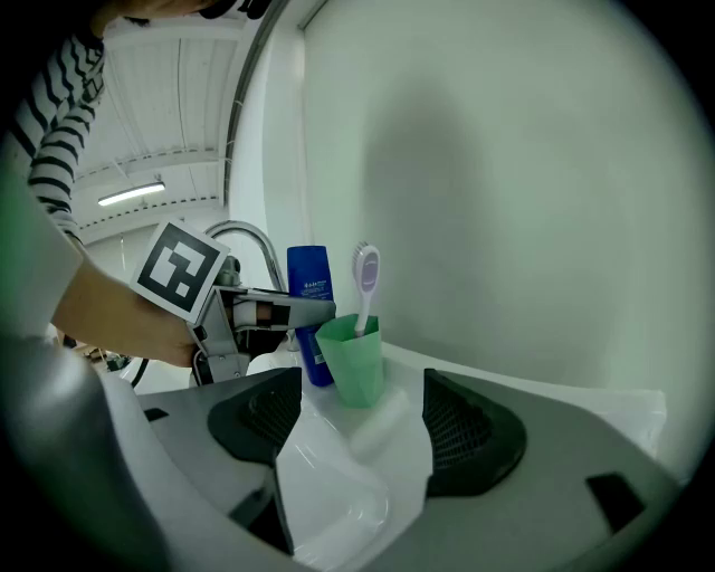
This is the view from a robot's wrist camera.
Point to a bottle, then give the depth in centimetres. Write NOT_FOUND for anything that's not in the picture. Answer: (310, 272), 18.6 centimetres
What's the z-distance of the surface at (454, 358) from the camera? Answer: 28.6 centimetres
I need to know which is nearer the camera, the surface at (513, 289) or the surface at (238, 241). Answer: the surface at (513, 289)
